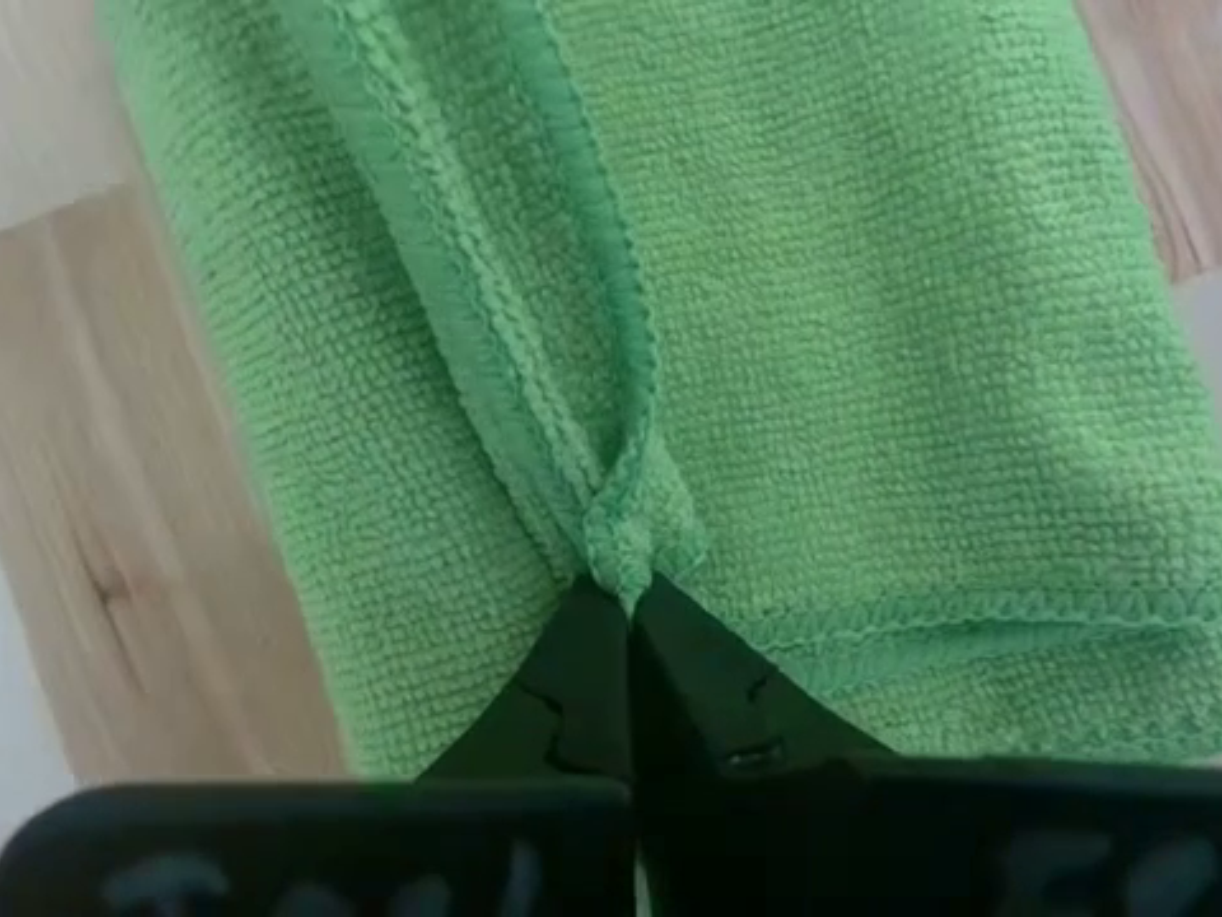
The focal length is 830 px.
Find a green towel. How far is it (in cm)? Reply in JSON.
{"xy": [678, 271], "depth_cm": 11.5}
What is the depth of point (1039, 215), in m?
0.109
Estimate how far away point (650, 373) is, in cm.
10.8
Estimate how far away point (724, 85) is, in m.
0.117
